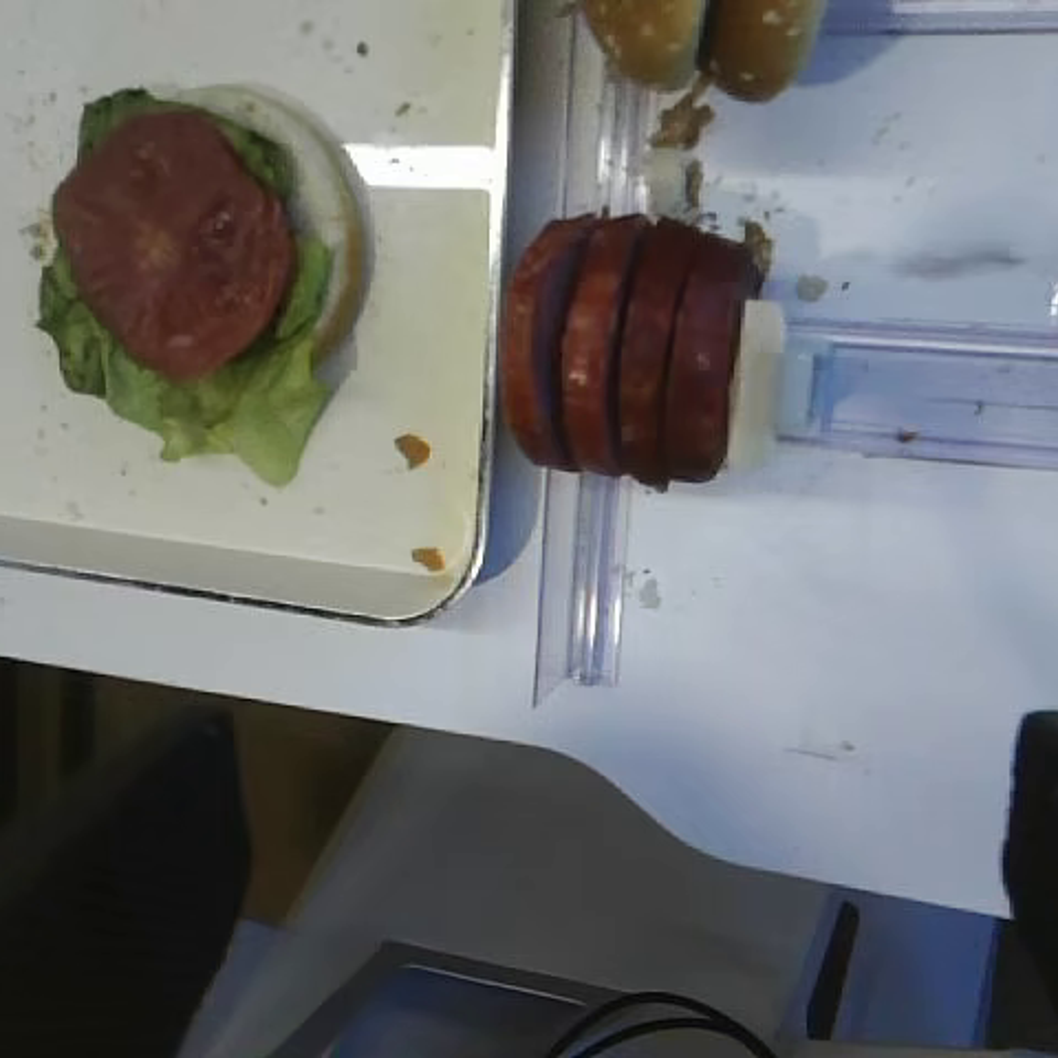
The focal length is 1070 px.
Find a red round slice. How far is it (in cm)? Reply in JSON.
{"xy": [177, 241], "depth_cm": 30.3}
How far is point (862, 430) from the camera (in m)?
0.290
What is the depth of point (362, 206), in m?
0.319
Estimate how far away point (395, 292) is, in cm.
31.9
